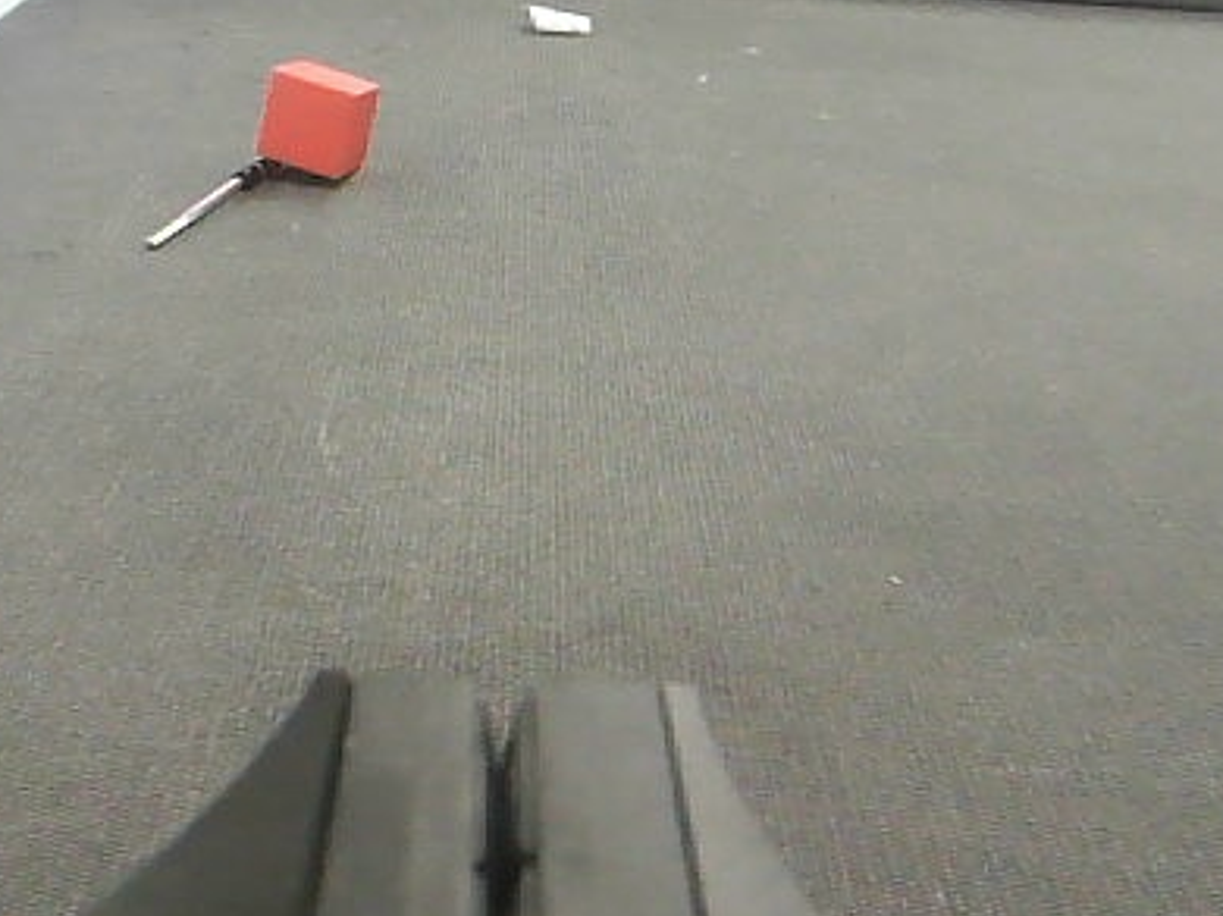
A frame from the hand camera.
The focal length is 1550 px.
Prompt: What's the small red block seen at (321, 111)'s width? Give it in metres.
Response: about 0.040 m

